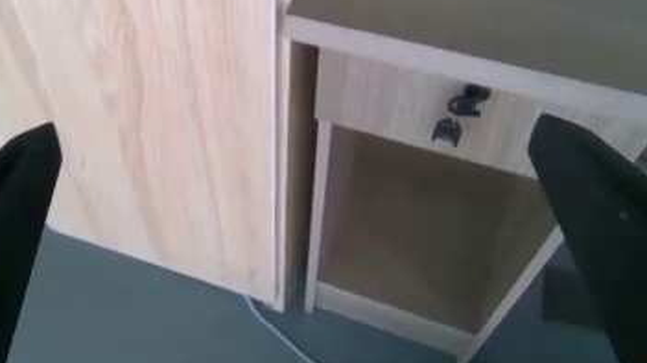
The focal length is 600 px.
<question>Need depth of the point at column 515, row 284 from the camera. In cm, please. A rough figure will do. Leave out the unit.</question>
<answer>82</answer>
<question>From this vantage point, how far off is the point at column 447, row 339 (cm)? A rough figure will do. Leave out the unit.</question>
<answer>104</answer>
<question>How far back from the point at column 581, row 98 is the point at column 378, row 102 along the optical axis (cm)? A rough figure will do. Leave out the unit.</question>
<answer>8</answer>
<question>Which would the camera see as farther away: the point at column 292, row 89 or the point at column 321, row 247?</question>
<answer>point at column 321, row 247</answer>
